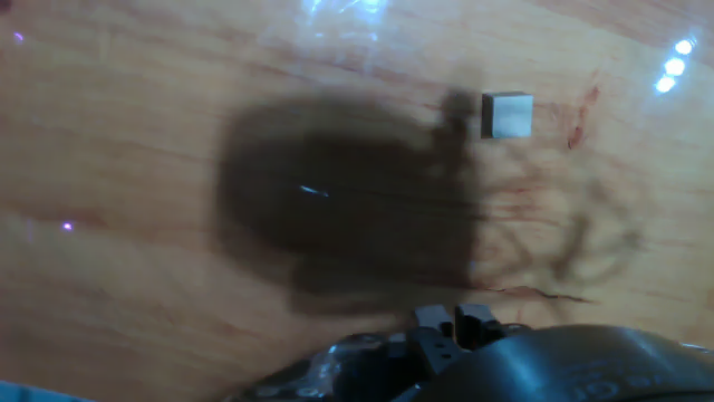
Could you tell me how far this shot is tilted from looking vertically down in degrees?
17 deg
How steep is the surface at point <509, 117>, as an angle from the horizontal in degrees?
3 deg
